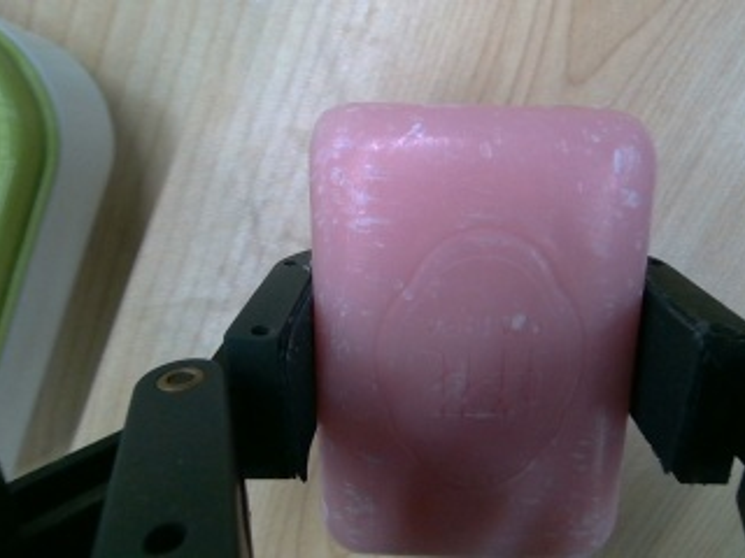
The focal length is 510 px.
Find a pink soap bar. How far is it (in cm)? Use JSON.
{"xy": [480, 203], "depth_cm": 7.1}
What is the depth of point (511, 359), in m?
0.076
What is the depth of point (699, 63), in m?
0.119
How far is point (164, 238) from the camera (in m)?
0.135
